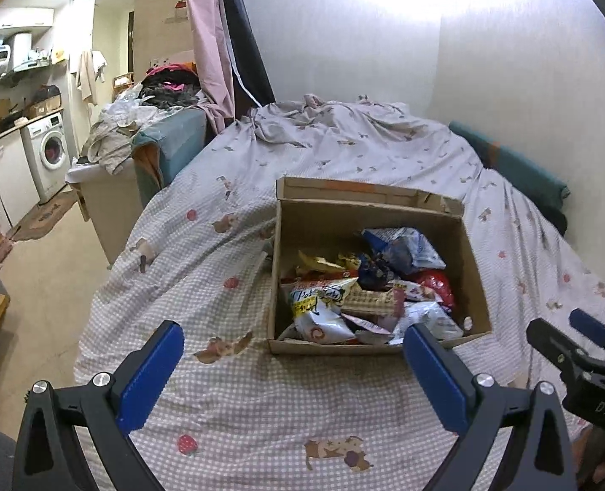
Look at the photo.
If you measured from the camera, how much farther would the red bag at pixel (439, 287) be than the checked sheet at pixel (257, 401) (centimetres)? Round it. Format: JSON -> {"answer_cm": 8}
If you measured from the camera, how much farther would the cluttered teal chair at pixel (169, 140) be than the white-yellow bag at pixel (318, 313) (centimetres)? Round it. Format: JSON -> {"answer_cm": 19}
If you measured from the camera, how much farther would the rumpled duvet at pixel (333, 123) be than the open cardboard box at pixel (474, 270) (centimetres)? Round it. Format: JSON -> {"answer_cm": 79}
If you measured from the camera, how much farther would the point at (450, 279) be than the blue-white bag at pixel (407, 247) (centimetres)? Round it. Format: JSON -> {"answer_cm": 5}
If you measured from the camera, would the point at (422, 268) or the point at (391, 454) be closer? Format: JSON -> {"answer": "point at (391, 454)"}
Figure out whether the point at (385, 233) or the point at (361, 106) is nearer the camera. Format: JSON -> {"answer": "point at (385, 233)"}
How much distance lies between the blue-white bag at pixel (407, 247) and the open cardboard box at pixel (474, 270), point to point (centimetres)? Round it. Format: JSON -> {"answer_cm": 11}
